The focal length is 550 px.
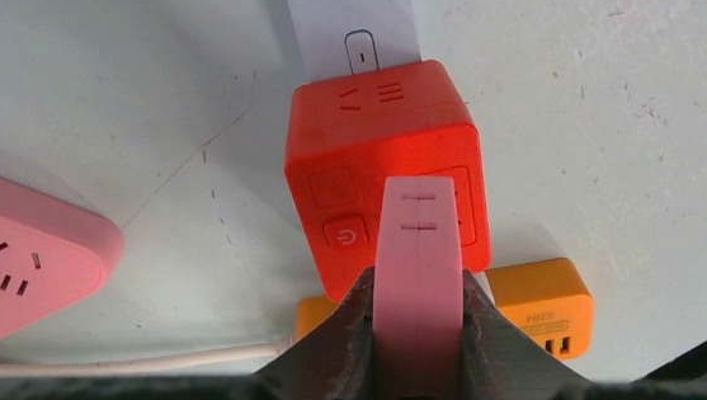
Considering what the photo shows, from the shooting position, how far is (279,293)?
301 mm

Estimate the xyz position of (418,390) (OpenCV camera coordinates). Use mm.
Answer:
(13, 36, 103)

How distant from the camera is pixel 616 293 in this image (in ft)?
1.035

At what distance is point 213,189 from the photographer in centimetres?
26.6

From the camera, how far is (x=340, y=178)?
0.544 ft

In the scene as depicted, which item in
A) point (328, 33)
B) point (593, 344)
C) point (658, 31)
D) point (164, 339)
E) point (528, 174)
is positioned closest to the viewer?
point (328, 33)

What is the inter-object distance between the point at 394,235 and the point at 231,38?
15.0 cm

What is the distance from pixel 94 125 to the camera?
247mm

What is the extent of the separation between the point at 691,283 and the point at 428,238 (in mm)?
286

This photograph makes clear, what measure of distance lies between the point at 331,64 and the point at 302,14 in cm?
2.0

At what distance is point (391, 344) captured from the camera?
101 mm

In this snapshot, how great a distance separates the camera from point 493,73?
24.0 centimetres

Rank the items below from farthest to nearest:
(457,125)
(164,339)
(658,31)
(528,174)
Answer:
(164,339) → (528,174) → (658,31) → (457,125)

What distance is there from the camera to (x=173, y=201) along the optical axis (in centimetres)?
26.8

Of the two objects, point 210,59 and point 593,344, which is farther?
point 593,344

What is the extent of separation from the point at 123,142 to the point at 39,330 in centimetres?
12.5

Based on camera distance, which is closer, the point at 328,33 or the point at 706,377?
the point at 328,33

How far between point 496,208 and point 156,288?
18.0 centimetres

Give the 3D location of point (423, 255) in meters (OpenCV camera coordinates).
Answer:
(0.014, 0.011, 0.106)

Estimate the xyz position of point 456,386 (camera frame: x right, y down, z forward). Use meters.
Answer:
(0.020, 0.036, 0.102)

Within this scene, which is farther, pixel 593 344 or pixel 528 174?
pixel 593 344

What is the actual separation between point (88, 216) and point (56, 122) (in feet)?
0.146

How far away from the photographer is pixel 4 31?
0.742ft
